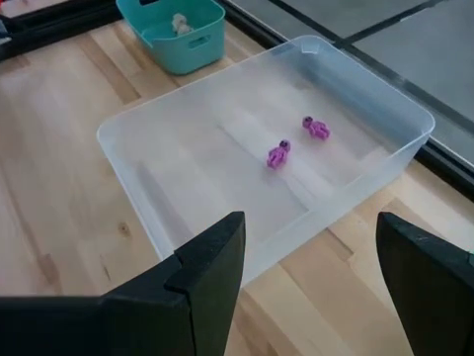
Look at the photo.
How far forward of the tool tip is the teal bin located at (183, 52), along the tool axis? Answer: ~33.3 cm.
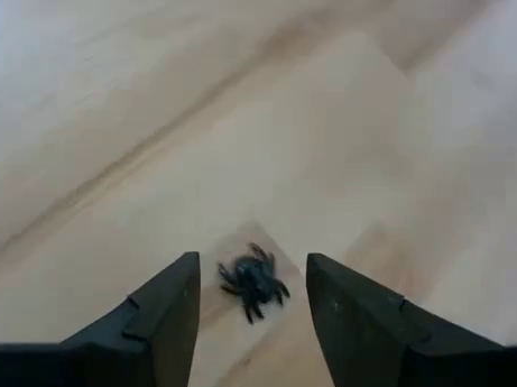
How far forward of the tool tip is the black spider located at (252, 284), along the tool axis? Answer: ~4.3 cm.
